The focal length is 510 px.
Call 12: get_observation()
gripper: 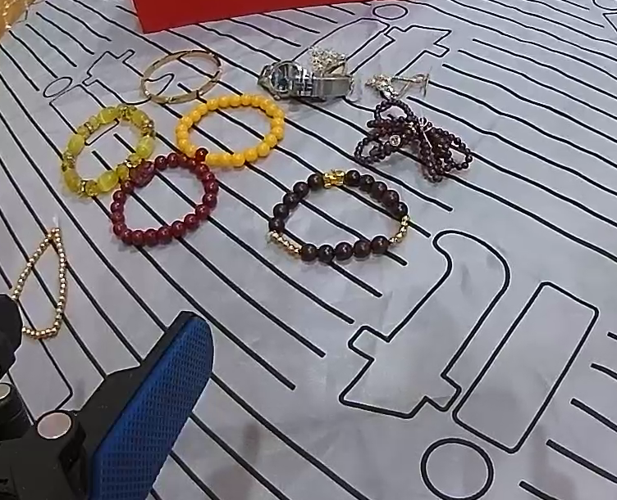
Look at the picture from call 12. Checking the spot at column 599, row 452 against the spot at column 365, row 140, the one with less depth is the spot at column 599, row 452.
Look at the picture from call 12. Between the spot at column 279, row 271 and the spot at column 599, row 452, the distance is 0.15 meters.
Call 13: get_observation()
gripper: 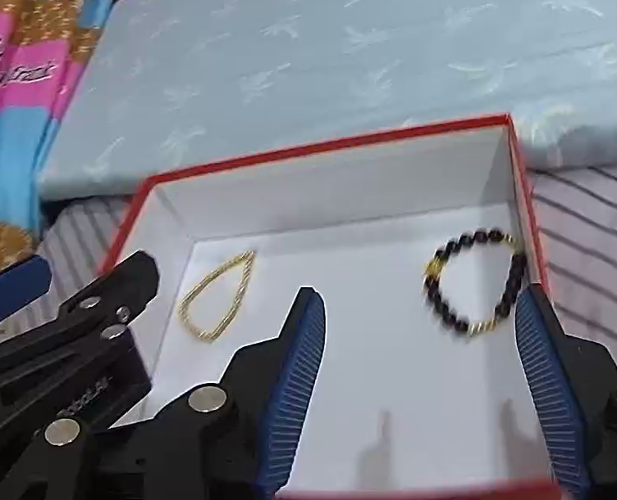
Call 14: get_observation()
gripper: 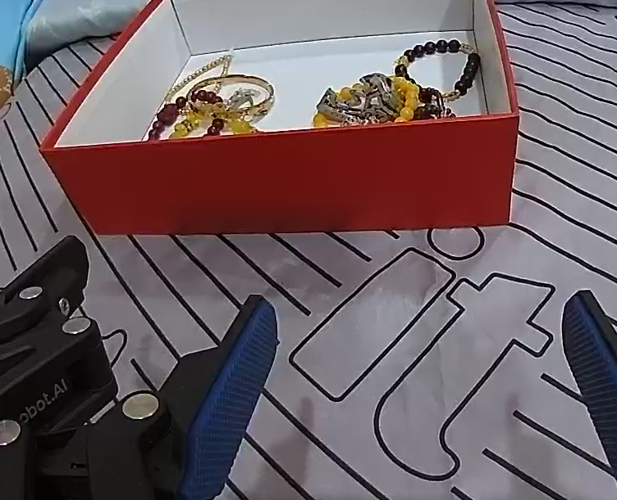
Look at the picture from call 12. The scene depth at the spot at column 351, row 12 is 0.34 meters.
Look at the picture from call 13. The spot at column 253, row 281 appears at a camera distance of 0.32 meters.
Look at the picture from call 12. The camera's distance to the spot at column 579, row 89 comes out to 0.26 meters.
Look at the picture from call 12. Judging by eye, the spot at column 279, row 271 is 0.23 meters from the camera.
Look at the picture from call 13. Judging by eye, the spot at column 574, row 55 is 0.29 meters from the camera.
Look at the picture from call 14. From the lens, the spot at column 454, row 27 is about 0.32 meters away.
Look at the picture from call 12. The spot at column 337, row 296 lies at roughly 0.22 meters from the camera.
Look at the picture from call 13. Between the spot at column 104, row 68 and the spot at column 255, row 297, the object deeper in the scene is the spot at column 104, row 68.
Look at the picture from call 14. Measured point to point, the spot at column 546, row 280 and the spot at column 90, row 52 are 0.44 meters apart.
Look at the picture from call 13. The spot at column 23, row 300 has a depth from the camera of 0.20 meters.
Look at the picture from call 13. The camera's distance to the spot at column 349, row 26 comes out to 0.41 meters.
